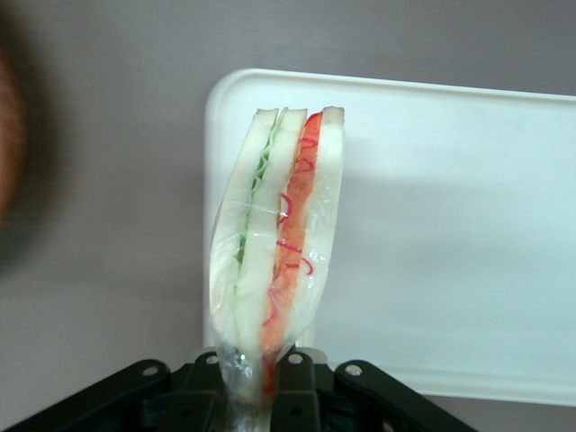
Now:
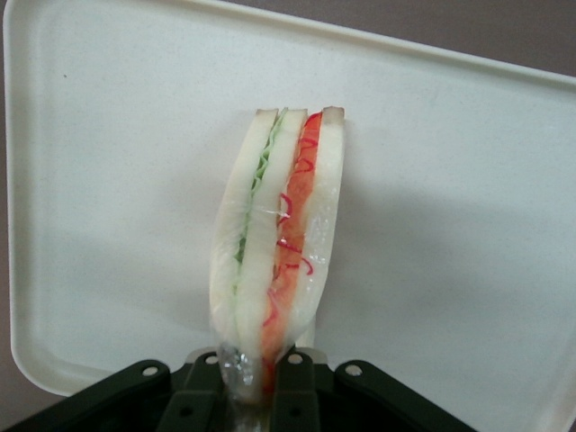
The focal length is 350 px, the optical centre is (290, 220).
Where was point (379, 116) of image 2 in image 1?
[481, 142]
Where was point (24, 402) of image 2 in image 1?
hidden
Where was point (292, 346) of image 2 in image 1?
on the gripper
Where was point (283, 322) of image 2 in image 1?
moved
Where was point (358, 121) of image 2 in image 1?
[466, 147]
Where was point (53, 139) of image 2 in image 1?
hidden
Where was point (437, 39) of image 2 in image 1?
[522, 83]
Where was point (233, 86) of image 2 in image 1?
[373, 134]
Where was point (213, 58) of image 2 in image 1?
[358, 116]
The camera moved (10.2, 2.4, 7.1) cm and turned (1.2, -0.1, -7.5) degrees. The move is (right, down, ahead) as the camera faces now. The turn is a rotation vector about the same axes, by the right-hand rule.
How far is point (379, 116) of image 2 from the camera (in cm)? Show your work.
Same point in image 1: (481, 142)
Lens distortion: small
With the camera's turn undone = (481, 142) rotated by (-1.2, 0.1, 7.5) degrees = (489, 175)
Parallax in x = 489 - 379 = 110 px
Pixels from centre = 489 - 290 = 199 px
Depth = (focal length × move right - pixels from centre × move ahead) / parallax = (350 × 10.2 - 199 × 7.1) / 110 = (3570 - 1412.9) / 110 = 2157.1 / 110 = 19.6 cm
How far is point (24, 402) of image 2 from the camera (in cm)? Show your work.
Same point in image 1: hidden, so can't triangulate
Depth by eye ≈ 26.6 cm
